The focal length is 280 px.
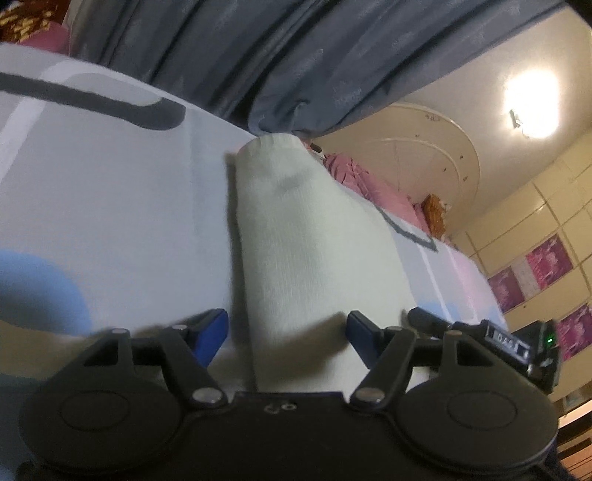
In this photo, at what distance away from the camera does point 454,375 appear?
0.06 m

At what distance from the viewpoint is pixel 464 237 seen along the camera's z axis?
8.168ft

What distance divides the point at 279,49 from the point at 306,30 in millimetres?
133

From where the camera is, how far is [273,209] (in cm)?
17.8

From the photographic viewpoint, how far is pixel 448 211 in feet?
6.92

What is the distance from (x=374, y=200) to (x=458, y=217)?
4.605 feet

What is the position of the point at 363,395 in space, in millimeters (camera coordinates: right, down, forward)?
(18, 35, 59)

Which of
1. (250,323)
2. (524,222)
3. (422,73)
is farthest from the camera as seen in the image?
(524,222)

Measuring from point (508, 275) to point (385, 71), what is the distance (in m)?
2.27

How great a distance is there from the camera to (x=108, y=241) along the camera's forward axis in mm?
113

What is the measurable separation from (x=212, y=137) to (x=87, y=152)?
114mm

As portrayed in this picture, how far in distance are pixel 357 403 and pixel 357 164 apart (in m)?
1.59

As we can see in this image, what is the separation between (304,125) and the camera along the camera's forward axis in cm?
110.8

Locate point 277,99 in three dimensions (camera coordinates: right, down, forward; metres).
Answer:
(-0.051, -0.624, 1.014)

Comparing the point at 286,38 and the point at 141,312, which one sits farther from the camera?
the point at 286,38

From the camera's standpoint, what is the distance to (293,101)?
1.02 meters

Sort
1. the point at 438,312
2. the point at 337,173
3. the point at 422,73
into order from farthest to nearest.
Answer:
the point at 337,173, the point at 422,73, the point at 438,312

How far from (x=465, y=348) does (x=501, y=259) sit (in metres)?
2.91

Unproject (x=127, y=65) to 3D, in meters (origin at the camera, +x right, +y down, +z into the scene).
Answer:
(-0.599, -0.685, 0.709)

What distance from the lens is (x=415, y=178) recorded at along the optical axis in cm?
168.8

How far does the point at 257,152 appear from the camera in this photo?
0.20 metres

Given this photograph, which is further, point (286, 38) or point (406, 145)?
point (406, 145)

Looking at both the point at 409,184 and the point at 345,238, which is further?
the point at 409,184
